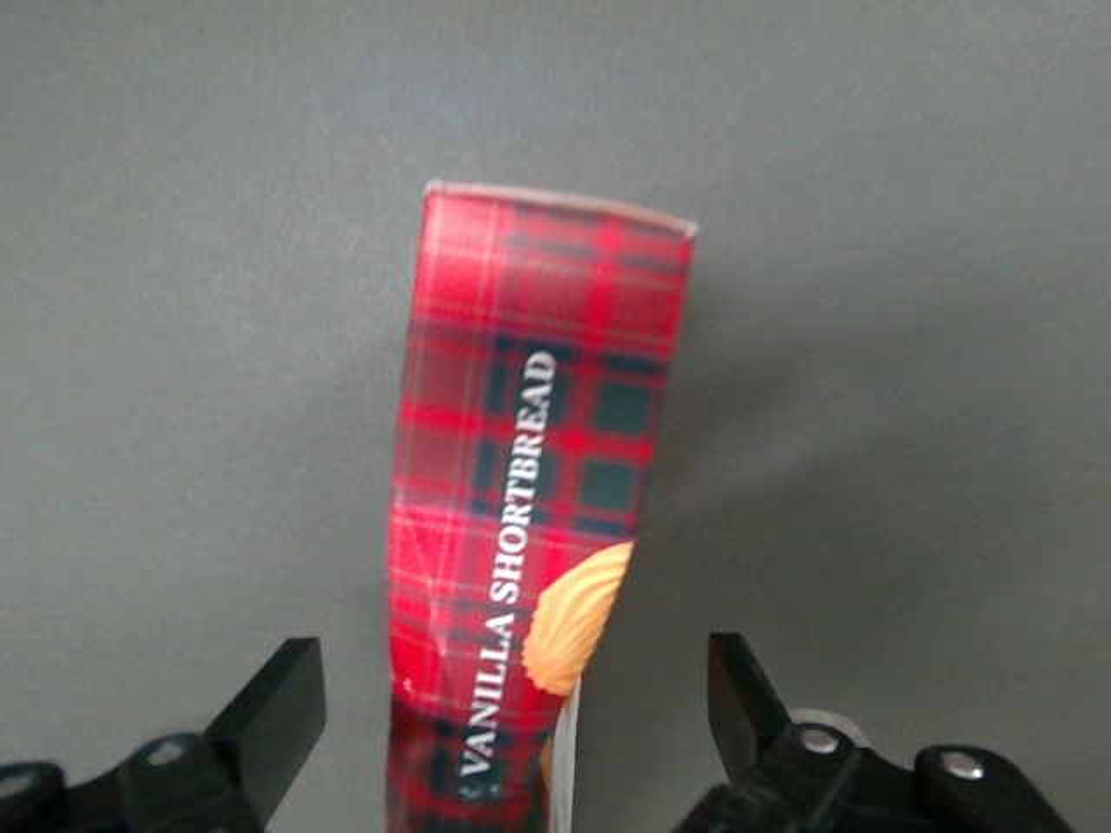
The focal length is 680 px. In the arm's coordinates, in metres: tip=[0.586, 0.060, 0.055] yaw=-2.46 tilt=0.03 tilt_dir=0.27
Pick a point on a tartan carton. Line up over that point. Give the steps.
Tartan carton: pixel (540, 504)
Where the gripper would land: (510, 641)
Gap right in the picture ≈ 0.010 m
Gap up in the picture ≈ 0.049 m
Picture right, in the arm's axes = (cos(yaw), sin(yaw)) = (cos(-2.46), sin(-2.46)) = (-0.777, -0.630)
Picture up, in the arm's axes = (-sin(yaw), cos(yaw)) = (0.630, -0.777)
Move = gap right × picture right + gap up × picture up = 0.010 × (-0.777, -0.630) + 0.049 × (0.630, -0.777) = (0.023, -0.044) m
Target = tip + move = (0.586, 0.060) + (0.023, -0.044) = (0.609, 0.016) m
Length of the move = √(0.023² + (-0.044)²) = 0.050 m
Lined up before moving (within 0.02 m)? 0.050 ≥ 0.02, so no
